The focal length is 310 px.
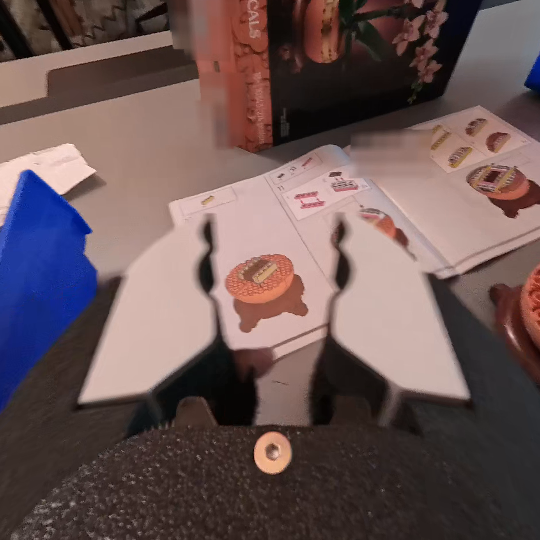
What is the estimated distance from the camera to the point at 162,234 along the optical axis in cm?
28.1

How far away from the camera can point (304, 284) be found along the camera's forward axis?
0.819 feet

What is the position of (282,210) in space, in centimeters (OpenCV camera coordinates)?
(1.3, -5.8, 29.0)

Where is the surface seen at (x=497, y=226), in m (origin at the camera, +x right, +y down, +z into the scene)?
(0.200, -0.040, 0.270)

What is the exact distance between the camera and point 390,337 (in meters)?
0.074

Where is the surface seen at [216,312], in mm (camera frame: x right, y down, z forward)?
(-14, 10, 82)

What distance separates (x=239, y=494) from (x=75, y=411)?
0.119 feet

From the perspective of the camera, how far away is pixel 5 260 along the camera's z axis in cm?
14.4

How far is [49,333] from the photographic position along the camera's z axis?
0.175m

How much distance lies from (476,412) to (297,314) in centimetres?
17.7

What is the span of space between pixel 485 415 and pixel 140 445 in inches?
2.39

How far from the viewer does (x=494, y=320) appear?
0.229m

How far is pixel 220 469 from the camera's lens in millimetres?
52

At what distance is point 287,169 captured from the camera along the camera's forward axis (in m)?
0.315

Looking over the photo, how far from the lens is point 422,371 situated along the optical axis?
2.68 inches
